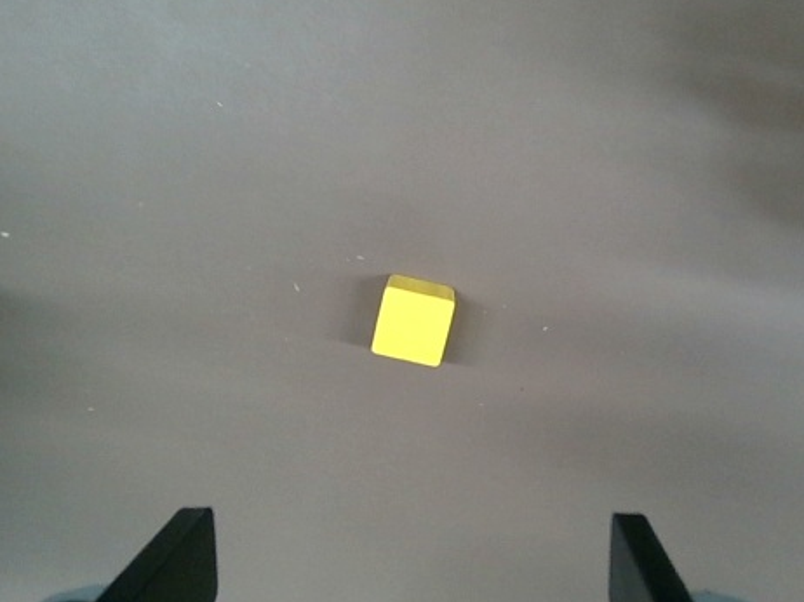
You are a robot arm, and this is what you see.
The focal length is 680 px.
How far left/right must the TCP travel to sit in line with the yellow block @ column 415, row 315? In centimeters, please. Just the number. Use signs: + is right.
-2
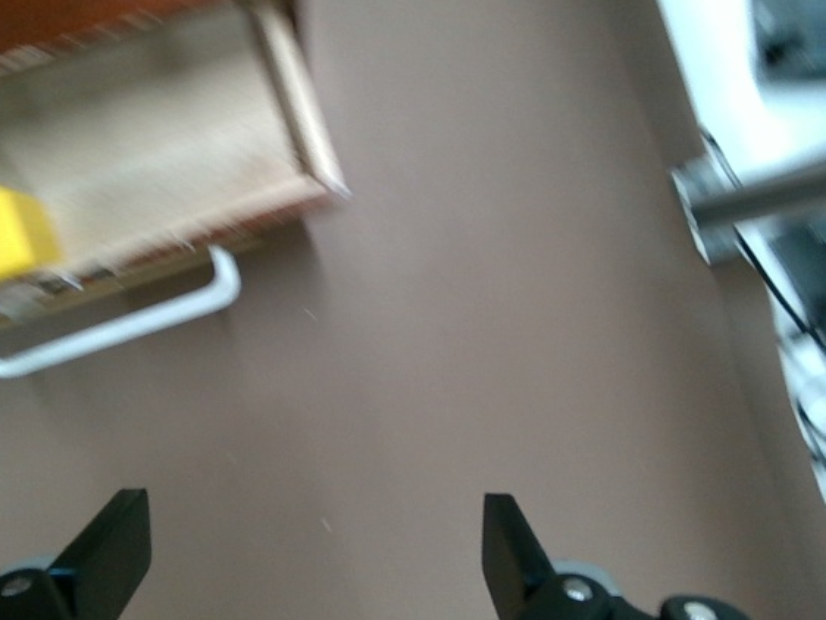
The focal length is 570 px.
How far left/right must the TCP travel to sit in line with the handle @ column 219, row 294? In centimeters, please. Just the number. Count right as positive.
-8
